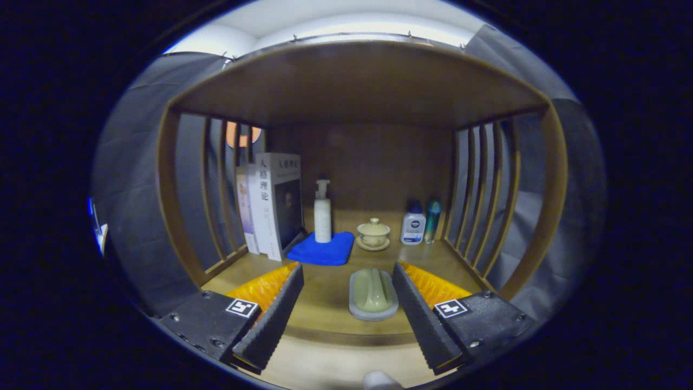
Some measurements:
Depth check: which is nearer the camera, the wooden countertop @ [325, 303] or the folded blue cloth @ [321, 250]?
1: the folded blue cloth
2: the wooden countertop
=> 2
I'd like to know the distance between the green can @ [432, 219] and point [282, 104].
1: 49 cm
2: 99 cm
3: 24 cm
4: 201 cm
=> 1
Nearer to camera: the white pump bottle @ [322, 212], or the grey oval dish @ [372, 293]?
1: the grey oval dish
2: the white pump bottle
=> 1
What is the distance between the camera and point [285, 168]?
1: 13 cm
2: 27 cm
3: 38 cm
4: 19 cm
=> 3
